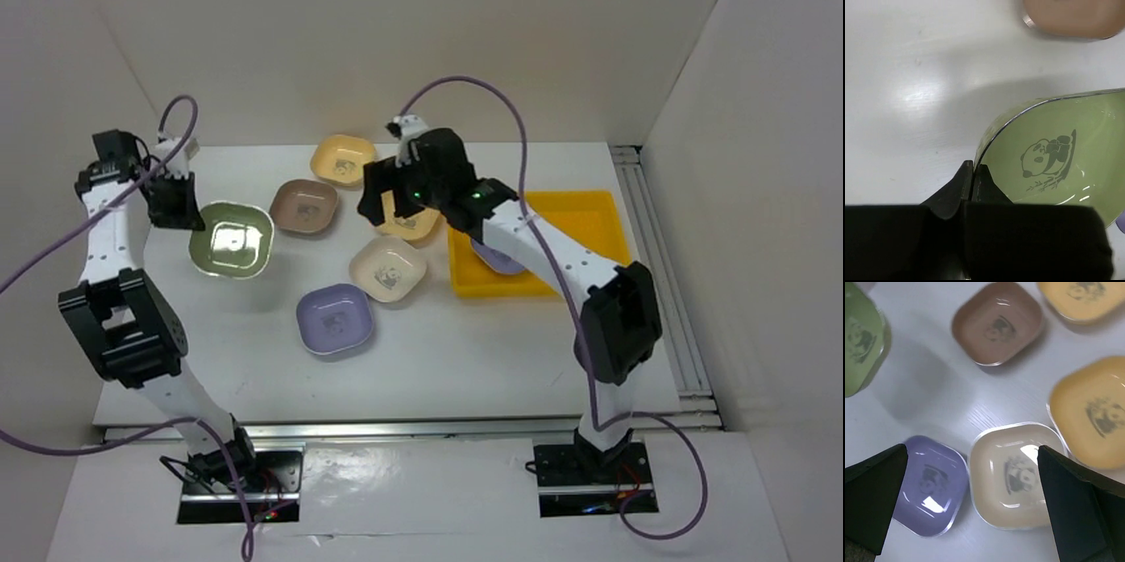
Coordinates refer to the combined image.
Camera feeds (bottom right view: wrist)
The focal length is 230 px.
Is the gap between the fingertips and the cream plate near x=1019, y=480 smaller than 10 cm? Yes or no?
No.
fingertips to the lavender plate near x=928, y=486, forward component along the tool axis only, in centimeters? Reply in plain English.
8.6 cm forward.
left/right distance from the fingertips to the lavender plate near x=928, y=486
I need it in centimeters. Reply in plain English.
Best guess: 8.4 cm to the left.
